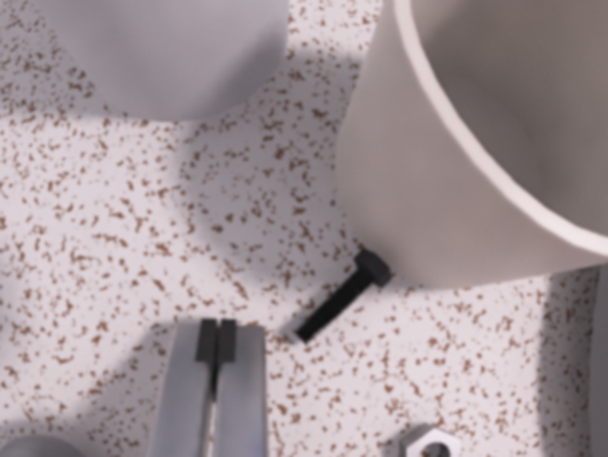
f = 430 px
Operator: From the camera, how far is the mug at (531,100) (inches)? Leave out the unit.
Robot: 5.7
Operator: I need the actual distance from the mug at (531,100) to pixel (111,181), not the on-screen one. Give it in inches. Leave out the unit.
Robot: 6.4
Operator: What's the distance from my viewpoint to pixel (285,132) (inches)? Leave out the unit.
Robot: 6.1
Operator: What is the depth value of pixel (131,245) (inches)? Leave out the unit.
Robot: 5.6
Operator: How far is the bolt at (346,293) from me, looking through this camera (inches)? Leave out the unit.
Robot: 5.4
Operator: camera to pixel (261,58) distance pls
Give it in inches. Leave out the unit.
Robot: 5.5
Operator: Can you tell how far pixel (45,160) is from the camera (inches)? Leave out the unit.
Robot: 5.8
